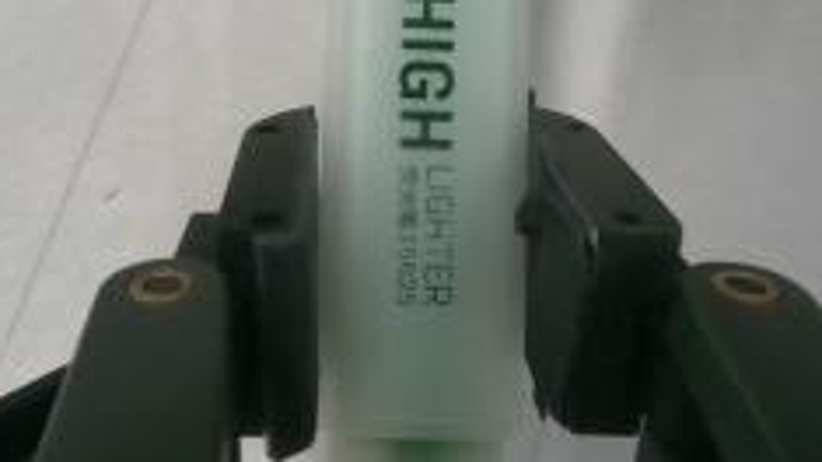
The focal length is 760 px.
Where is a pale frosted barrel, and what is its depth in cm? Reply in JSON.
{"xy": [424, 155], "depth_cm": 7.9}
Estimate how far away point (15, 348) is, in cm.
13.2
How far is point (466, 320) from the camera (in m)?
0.077
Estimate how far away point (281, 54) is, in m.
0.141
